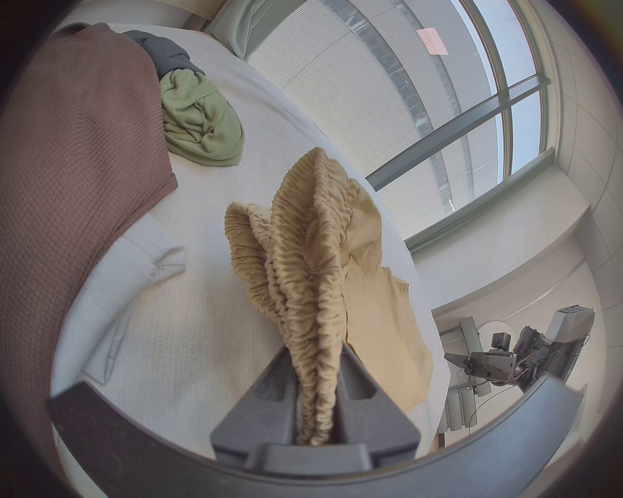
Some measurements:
1. How much distance separates the camera from the surface at <335, 149>?
around 84 centimeters
2. Compute the norm of the vector from the surface at <457, 333> to the surface at <456, 246>.
around 119 centimeters
3. Who is nearer to the camera, the surface at <398, 162> or the surface at <447, 235>?
the surface at <398, 162>
4. please estimate depth for the surface at <412, 155>
around 113 centimeters
5. What distance separates the surface at <267, 175> from the camera?
around 20 centimeters
6. Please verify whether the lens is less than 230 centimeters from the surface at <456, 246>.
yes
7. How far do you reckon the surface at <447, 235> is from the surface at <335, 149>?
around 170 centimeters
